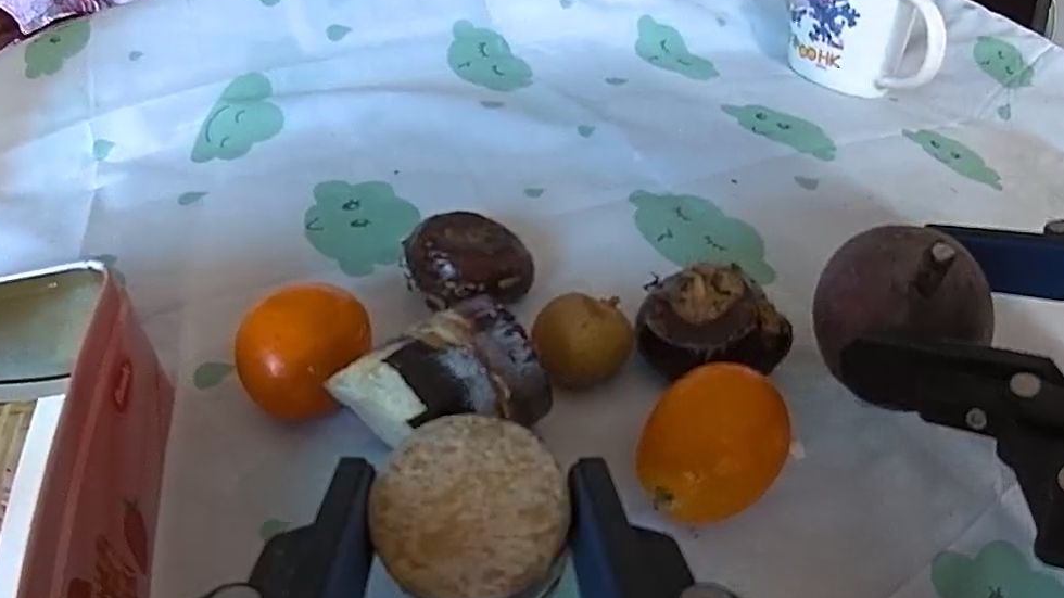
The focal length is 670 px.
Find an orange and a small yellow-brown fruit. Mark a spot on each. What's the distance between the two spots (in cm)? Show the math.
Orange: pixel (716, 441), depth ≈ 13.7 cm
Small yellow-brown fruit: pixel (583, 338), depth ≈ 17.4 cm
Difference in the image plane ≈ 3.2 cm
Depth difference = 17.4 - 13.7 = 3.7 cm
Distance = √(difference in the image plane² + depth difference²) = √(3.2² + 3.7²) = 4.9 cm
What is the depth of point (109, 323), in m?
0.15
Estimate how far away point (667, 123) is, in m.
0.31
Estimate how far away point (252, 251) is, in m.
0.24
